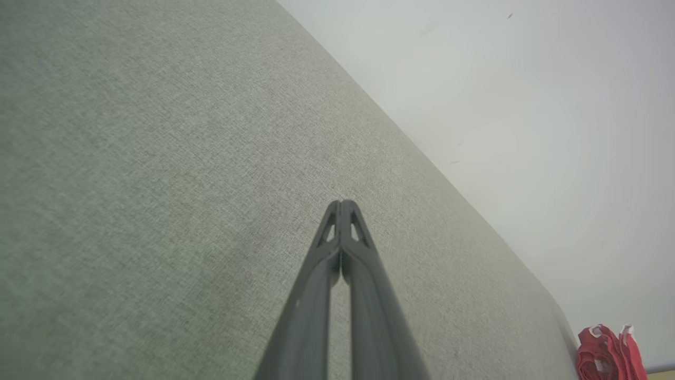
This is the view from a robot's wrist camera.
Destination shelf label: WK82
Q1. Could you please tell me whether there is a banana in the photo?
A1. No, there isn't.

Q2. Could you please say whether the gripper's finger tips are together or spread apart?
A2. The finger tips are together, so the gripper is closed.

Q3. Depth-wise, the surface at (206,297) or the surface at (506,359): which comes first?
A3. the surface at (206,297)

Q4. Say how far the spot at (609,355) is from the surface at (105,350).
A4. 64.9 cm

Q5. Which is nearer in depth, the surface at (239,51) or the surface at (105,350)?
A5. the surface at (105,350)

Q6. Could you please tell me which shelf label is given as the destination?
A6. WK82

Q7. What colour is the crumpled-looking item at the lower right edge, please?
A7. Red

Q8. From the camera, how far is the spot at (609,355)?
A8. 38.7 cm

